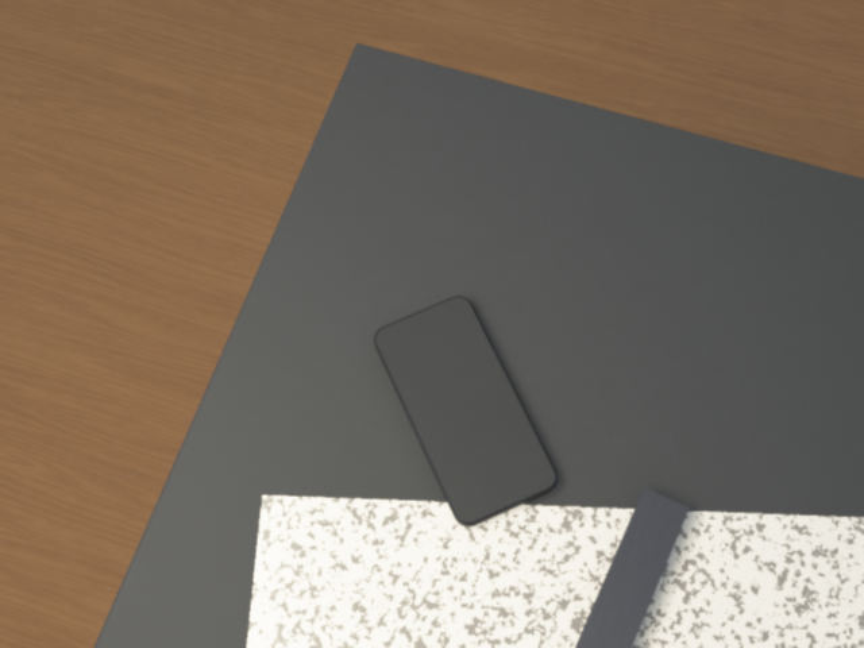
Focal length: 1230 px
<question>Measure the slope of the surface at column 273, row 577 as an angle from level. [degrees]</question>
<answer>0</answer>
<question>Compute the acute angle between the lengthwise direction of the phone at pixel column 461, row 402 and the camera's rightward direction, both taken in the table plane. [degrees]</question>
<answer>66</answer>
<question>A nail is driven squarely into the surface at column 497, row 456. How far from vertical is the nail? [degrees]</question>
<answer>0</answer>
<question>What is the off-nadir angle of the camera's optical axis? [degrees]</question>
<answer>23</answer>
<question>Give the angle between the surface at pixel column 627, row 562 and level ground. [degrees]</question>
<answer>0</answer>
